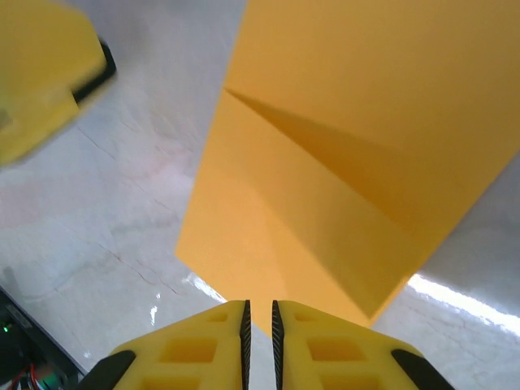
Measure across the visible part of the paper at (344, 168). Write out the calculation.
True size ~ 10.9 cm
Edge pixels: (200, 168), (503, 168)
Size in pixels = 503 - 200 = 303 px
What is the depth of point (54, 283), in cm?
27.5
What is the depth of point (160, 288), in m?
0.188
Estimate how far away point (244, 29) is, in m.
0.115
